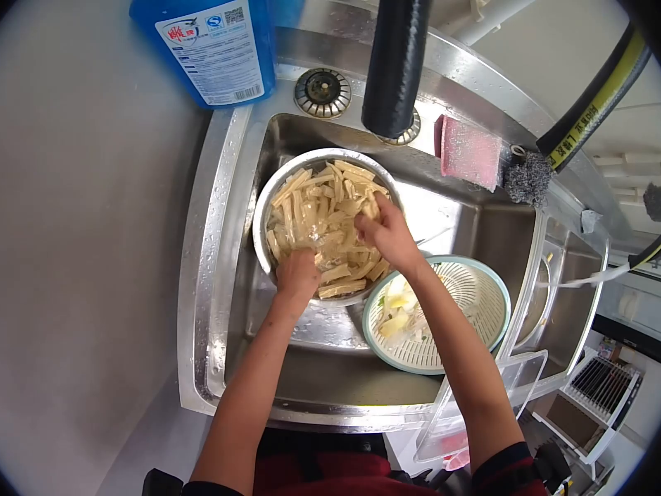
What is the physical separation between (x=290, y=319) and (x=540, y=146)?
0.510 meters

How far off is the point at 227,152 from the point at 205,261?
5.50 inches

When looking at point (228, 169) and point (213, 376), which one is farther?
point (213, 376)

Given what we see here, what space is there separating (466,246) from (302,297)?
0.437 metres

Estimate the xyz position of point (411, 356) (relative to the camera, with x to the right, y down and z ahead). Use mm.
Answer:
(189, 248, 524)

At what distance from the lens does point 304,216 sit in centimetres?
44.1

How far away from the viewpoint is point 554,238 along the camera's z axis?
2.196 feet

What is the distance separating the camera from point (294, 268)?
384 mm

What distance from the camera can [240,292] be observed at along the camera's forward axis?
18.88 inches

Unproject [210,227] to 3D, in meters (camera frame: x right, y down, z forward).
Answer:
(-0.147, -0.025, 0.287)

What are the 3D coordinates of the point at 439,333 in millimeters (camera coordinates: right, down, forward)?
(136, 105, 283)

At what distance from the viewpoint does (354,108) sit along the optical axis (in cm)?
31.2

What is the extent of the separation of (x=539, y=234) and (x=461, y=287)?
208 millimetres

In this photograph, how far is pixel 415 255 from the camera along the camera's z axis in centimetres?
31.4

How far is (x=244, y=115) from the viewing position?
278 millimetres

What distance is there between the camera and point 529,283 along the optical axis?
1.284 ft

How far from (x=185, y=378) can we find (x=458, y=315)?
1.295 feet

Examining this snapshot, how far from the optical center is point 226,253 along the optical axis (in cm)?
30.1

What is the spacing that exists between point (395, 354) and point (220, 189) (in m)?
0.479
